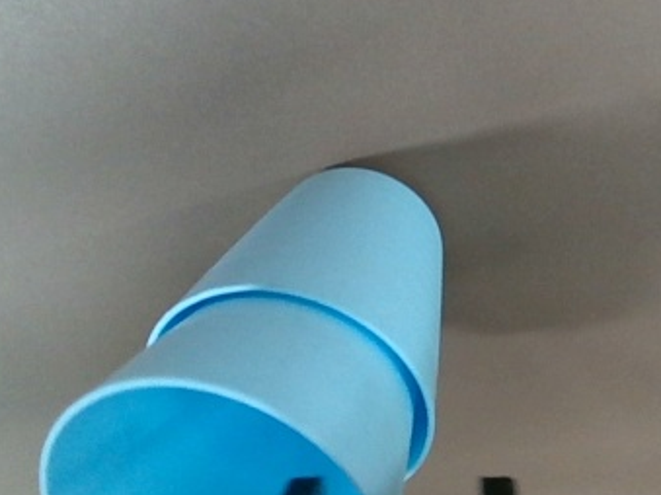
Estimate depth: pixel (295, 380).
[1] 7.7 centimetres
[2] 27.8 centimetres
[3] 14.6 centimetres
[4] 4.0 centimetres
[3] 14.6 centimetres
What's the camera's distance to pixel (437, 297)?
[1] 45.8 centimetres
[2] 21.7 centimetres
[2] 21.7 centimetres
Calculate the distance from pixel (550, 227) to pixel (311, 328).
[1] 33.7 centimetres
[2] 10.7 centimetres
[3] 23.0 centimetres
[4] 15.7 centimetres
[2] 10.7 centimetres
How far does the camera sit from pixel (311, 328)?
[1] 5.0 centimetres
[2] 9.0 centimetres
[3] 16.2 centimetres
[3] 16.2 centimetres
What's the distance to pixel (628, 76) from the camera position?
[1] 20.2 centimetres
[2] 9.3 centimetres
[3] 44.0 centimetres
[1] 20.2 centimetres
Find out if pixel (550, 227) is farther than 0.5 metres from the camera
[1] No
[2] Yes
[1] No
